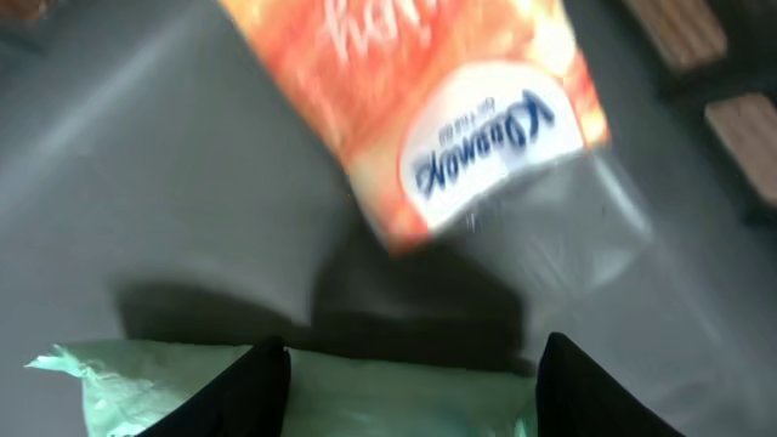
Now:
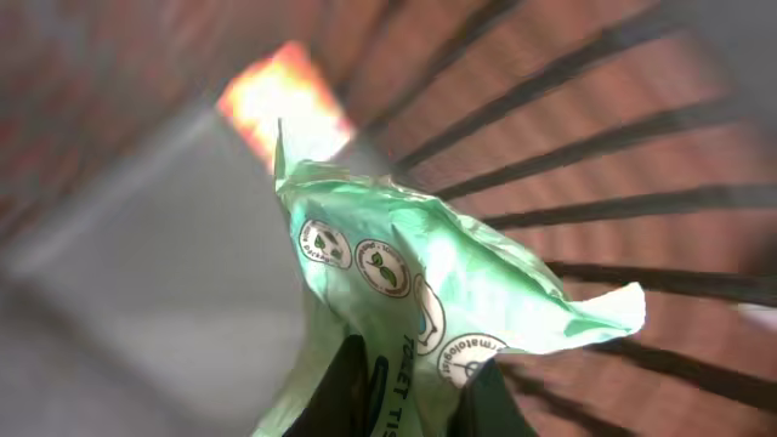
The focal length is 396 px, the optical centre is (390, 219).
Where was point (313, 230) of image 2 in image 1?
moved
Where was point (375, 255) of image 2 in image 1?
moved
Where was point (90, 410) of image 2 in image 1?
out of view
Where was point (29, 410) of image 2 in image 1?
out of view
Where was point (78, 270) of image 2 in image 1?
out of view
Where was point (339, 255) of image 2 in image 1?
moved
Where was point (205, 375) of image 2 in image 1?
out of view
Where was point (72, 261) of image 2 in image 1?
out of view
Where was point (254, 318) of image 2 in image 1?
out of view
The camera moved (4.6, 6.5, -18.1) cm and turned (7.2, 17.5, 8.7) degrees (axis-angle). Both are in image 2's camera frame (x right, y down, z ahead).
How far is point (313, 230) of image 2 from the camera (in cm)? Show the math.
Same point in image 1: it moved, so can't triangulate
Estimated depth ≈ 9.0 cm
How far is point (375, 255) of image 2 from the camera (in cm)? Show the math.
Same point in image 1: it moved, so can't triangulate
Estimated depth ≈ 8.3 cm
